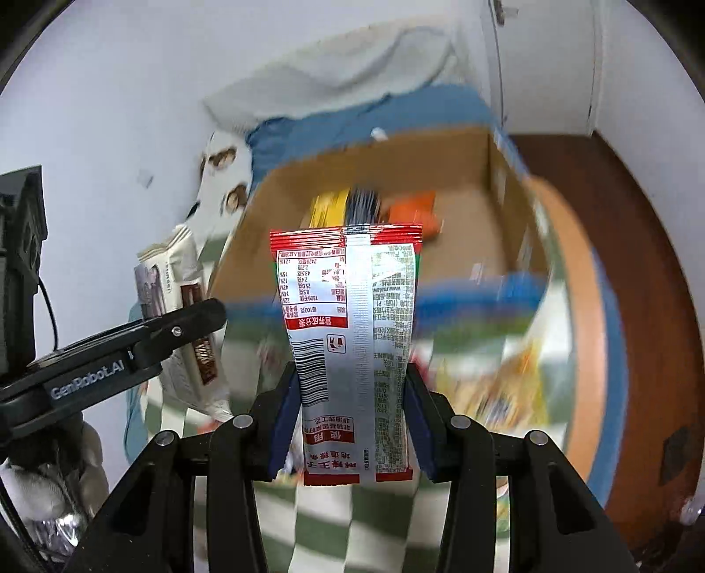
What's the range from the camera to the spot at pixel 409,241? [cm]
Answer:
It's roughly 10.0 cm from the lens.
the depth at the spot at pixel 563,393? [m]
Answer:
Depth: 0.202 m.
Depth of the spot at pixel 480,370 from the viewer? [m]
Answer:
I'd say 0.243 m.
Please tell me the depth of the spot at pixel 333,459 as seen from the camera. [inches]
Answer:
It's about 4.7 in away.
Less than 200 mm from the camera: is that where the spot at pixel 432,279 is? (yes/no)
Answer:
No.
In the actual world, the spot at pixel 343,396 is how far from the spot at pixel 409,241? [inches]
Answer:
Around 2.8 in, point to point.
